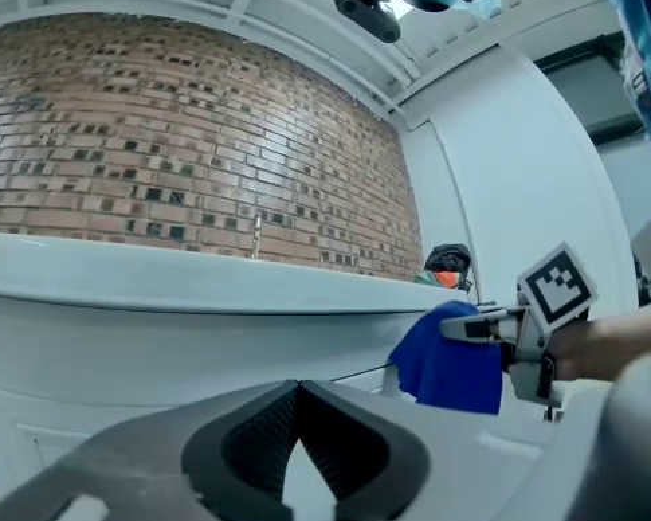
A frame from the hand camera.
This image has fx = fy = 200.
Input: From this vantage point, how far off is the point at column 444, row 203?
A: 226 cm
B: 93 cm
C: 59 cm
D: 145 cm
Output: D
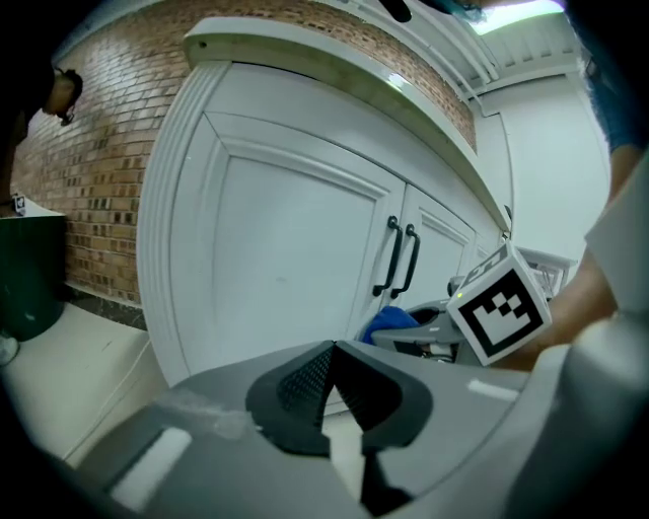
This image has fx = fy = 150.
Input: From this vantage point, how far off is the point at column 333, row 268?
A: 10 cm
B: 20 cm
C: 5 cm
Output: B
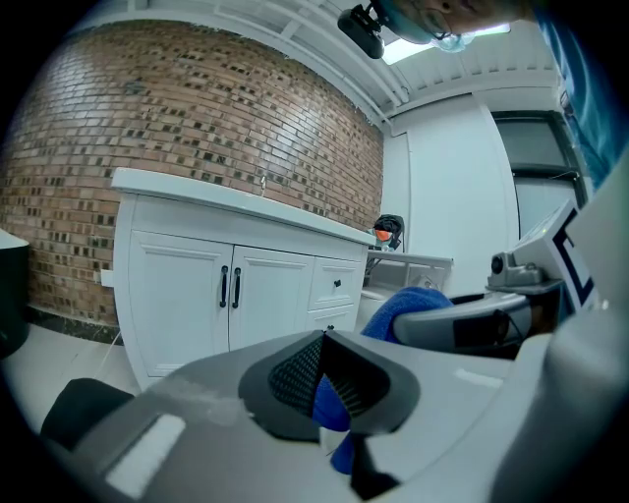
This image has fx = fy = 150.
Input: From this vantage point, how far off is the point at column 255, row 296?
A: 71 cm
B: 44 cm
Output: B
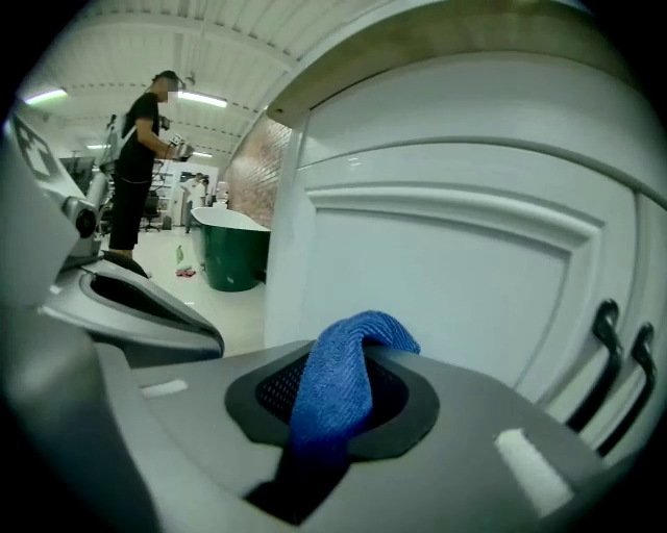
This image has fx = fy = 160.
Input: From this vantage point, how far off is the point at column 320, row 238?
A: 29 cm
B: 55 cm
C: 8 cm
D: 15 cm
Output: D
